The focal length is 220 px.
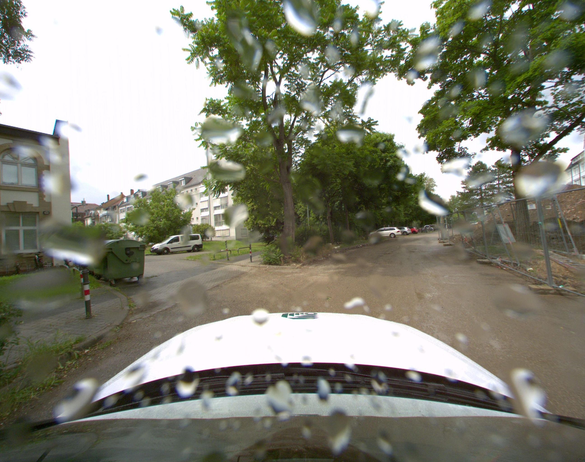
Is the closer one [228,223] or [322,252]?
[322,252]

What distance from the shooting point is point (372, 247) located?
53.0 ft

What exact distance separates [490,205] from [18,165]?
2251 cm

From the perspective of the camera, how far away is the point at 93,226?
6299cm

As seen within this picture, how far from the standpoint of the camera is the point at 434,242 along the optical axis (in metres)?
16.5

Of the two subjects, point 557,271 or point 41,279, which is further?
point 41,279

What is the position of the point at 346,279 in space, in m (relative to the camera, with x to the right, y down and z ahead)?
(1.45, 1.44, 6.43)

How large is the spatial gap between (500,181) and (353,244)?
60921mm

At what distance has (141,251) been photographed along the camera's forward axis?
7.20m

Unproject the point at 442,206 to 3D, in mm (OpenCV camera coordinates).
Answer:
(45733, -7157, 68882)

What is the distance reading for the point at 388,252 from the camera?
1259cm

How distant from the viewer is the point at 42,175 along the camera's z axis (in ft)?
41.6

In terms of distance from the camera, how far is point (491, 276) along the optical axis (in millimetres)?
5945

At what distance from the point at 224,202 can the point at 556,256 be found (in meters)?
41.5

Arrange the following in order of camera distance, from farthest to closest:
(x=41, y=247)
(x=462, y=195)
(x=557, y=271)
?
(x=462, y=195) > (x=41, y=247) > (x=557, y=271)

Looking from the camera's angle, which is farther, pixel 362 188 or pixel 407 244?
pixel 362 188

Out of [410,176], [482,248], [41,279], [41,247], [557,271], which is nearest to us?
[557,271]

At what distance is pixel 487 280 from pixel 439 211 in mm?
76807

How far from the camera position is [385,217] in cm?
3737

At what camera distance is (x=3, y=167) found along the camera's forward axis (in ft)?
38.9

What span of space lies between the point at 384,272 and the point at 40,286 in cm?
1079

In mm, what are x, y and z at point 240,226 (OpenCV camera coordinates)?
(-10489, -585, 40957)

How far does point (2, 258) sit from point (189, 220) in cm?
1866
